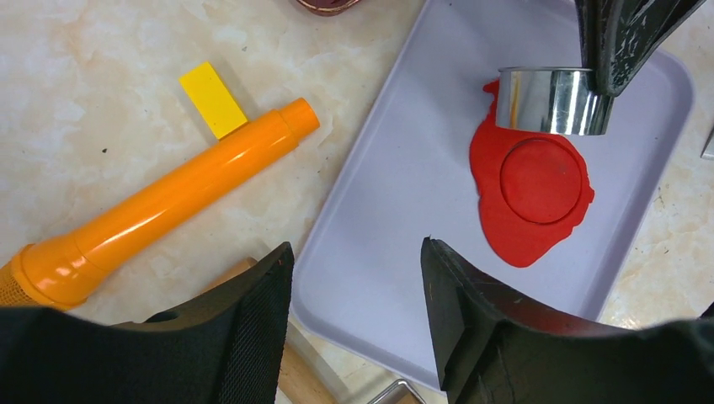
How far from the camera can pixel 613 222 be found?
0.934 ft

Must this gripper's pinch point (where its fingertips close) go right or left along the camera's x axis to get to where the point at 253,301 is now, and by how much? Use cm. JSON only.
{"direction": "left", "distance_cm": 2.7}

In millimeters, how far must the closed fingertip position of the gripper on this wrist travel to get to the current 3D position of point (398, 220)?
128

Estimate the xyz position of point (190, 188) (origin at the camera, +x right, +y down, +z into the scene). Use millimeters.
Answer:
(-114, -9, 239)

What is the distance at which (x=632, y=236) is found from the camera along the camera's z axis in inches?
10.93

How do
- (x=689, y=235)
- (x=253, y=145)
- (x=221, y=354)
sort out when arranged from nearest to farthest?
1. (x=221, y=354)
2. (x=253, y=145)
3. (x=689, y=235)

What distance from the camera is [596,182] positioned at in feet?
0.933

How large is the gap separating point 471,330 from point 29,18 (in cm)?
36.3

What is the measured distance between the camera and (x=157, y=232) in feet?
0.782

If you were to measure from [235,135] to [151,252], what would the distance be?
0.356 ft

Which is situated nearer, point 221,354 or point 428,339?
point 221,354

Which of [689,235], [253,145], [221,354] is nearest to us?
[221,354]

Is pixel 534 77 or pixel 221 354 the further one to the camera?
pixel 534 77

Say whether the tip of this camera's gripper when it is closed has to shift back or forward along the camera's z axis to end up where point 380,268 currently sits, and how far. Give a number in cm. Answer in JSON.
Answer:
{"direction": "forward", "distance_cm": 12.3}

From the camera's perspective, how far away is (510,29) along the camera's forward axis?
283 millimetres

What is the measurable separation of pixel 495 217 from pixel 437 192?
0.159ft

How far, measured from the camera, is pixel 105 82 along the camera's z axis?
26.6 centimetres

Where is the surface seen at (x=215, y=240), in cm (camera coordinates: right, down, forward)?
(-10.8, 2.8, 26.7)

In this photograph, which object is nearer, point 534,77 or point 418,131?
point 534,77

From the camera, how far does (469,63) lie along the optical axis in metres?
0.281

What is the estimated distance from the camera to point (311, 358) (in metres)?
0.269

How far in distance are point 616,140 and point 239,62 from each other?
0.985 ft

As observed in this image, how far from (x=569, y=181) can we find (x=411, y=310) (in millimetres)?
158

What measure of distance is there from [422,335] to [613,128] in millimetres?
222

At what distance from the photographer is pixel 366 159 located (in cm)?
27.4

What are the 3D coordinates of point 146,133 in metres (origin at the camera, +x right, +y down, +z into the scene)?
(-0.160, -0.051, 0.267)

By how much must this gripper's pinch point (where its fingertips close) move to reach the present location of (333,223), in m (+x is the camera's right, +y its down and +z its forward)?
(-0.022, -0.003, 0.122)
